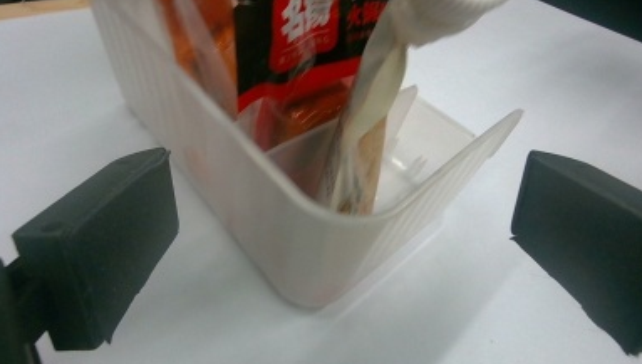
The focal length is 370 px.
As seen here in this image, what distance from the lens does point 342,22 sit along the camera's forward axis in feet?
0.522

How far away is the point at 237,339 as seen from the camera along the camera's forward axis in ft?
0.550

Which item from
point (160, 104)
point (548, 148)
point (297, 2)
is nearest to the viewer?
point (297, 2)

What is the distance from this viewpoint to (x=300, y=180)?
195 millimetres

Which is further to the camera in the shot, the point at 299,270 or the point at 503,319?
the point at 503,319

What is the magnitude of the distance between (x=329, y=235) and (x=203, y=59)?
0.345 ft

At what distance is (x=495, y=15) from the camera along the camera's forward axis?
1.660 ft

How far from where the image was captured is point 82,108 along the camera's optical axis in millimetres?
254

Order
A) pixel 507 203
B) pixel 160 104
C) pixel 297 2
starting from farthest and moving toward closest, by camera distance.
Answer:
pixel 507 203, pixel 160 104, pixel 297 2

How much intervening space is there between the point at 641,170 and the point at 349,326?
0.983ft

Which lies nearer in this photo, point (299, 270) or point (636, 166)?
point (299, 270)

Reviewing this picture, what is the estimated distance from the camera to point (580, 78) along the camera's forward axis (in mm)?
412

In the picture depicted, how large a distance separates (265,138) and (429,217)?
10.3cm

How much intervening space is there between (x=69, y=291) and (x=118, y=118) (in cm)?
22.7

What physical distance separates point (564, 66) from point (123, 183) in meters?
0.501

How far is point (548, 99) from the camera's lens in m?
0.366

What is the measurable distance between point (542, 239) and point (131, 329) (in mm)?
166

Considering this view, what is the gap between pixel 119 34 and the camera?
190 millimetres

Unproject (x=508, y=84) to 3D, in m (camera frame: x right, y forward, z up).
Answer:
(0.194, 0.373, 0.101)

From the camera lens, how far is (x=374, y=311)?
18.7 cm

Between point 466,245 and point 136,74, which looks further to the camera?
point 466,245

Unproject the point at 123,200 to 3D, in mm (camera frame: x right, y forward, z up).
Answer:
(-38, 69, -4)

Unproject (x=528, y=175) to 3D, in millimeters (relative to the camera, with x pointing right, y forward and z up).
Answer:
(48, 84, 2)
